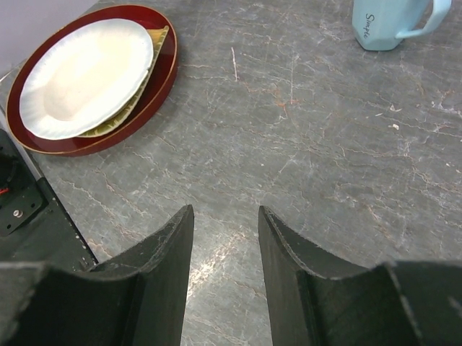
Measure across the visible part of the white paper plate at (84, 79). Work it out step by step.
True span ≈ 20.6 cm
Edges: (31, 132), (139, 24)
Span in the image = √((139 - 31)² + (132 - 24)²) = 153 px
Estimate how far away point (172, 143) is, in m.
0.379
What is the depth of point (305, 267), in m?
0.072
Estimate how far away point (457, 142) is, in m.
0.293
